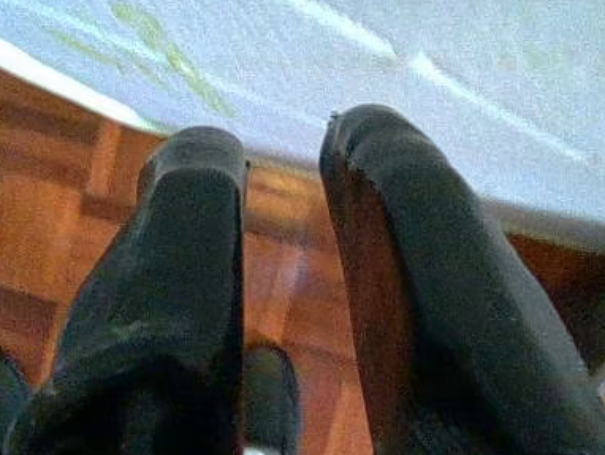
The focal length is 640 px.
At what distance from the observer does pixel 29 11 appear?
244 mm

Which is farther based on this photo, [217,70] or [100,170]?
[100,170]

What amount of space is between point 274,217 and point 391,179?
610 mm

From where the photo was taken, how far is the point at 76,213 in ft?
2.28

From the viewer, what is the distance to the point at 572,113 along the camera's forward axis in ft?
0.61

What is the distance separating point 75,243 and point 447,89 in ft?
1.92

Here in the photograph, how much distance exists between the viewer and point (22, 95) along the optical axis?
2.264 feet

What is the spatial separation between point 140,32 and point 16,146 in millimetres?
531

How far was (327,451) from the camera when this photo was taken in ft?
2.27

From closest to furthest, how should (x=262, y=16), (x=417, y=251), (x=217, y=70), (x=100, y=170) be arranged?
(x=417, y=251) < (x=262, y=16) < (x=217, y=70) < (x=100, y=170)

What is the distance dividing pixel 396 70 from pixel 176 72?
0.13 metres

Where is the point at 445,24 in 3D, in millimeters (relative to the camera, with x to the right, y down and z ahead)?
(32, -46, 145)

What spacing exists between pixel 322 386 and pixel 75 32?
1.674 ft

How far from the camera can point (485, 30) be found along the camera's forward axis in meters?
0.14

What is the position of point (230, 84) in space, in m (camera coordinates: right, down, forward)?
(-0.032, -0.063, 0.279)

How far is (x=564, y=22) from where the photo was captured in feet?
0.42

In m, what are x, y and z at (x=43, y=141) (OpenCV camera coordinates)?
(-0.284, -0.094, 0.692)

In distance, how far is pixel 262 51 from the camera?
0.21m

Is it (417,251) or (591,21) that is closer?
(417,251)

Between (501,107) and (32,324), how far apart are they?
638 mm

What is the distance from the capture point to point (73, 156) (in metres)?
0.69

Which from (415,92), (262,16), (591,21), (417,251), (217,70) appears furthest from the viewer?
(217,70)

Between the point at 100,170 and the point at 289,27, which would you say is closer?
the point at 289,27
